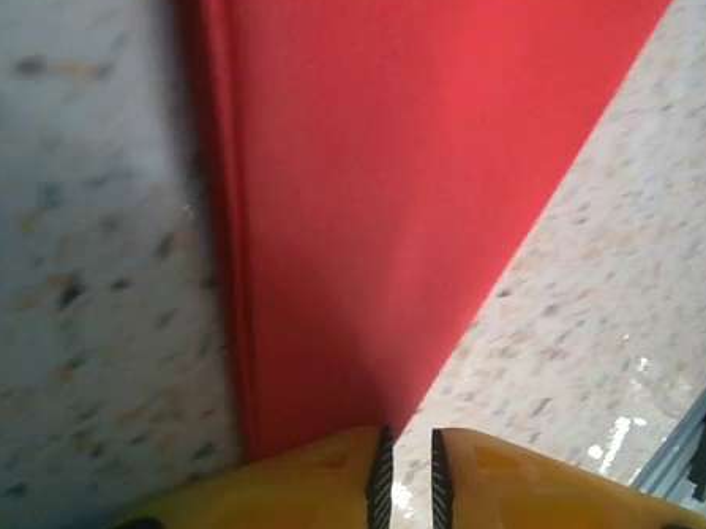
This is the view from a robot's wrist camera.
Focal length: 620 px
1. Need depth of the surface at column 202, row 523 from the camera.
Maybe 2.6 in.
2. Can you tell if the surface at column 375, row 255 is more than 6 in away from the camera? Write 1 for yes and 0 for no.
0
3. For this image, determine the depth of the surface at column 351, row 351.
3.3 in, roughly.
